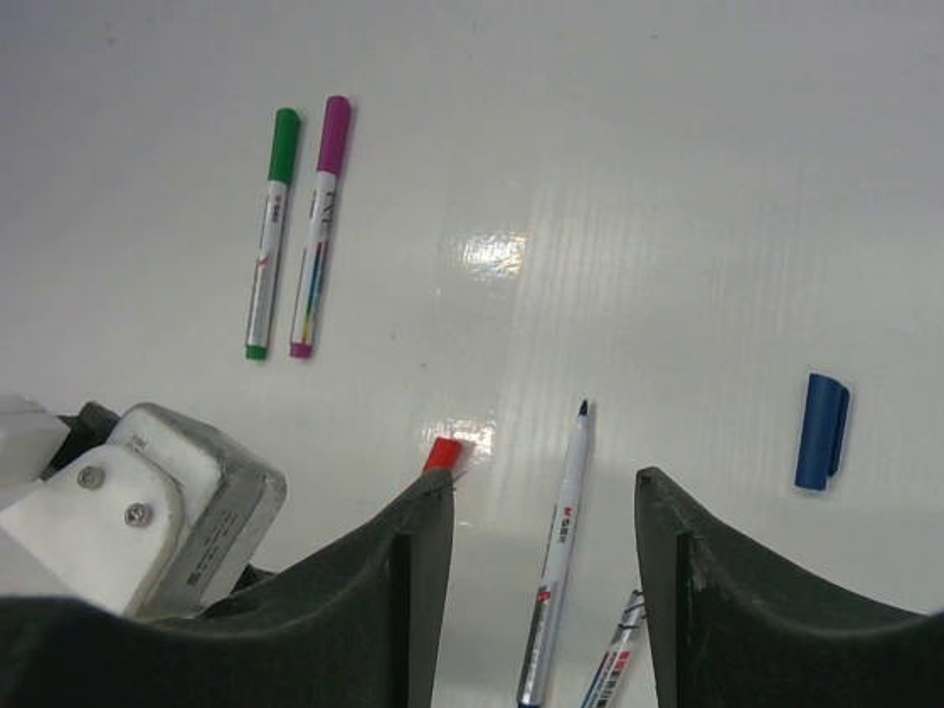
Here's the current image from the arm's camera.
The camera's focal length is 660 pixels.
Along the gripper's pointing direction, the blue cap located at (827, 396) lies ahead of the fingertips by 7.1 cm.
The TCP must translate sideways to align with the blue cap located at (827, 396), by 10.1 cm right.
